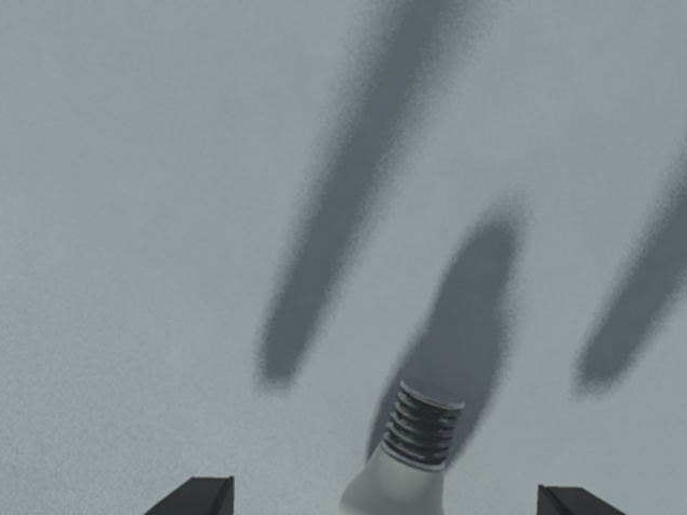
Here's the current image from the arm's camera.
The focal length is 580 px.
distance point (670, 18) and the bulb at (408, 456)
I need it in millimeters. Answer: 107 millimetres.
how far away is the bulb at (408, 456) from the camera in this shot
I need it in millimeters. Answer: 114 millimetres.
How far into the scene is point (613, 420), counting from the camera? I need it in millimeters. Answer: 130 millimetres.
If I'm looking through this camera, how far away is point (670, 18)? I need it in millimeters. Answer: 125 millimetres.
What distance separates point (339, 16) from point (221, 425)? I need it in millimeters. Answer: 93 millimetres.
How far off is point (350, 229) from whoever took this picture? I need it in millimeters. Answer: 127 millimetres.
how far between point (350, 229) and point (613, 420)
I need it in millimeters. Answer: 73 millimetres.
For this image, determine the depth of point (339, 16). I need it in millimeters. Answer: 124 millimetres.
